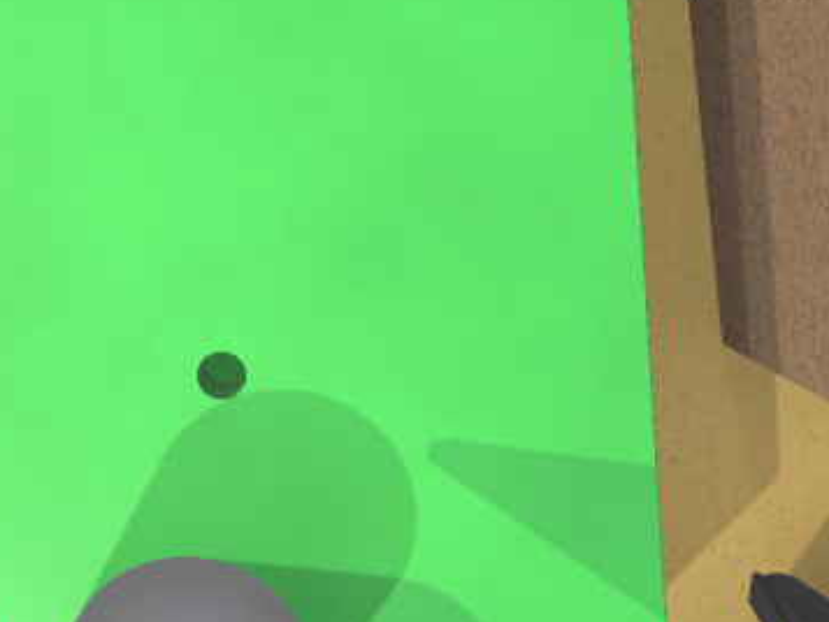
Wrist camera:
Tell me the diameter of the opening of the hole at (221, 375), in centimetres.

0.9cm.

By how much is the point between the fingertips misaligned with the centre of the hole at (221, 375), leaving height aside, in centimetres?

1.5cm.

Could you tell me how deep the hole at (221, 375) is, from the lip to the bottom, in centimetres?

1.2cm.

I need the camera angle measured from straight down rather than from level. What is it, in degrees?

12 deg.

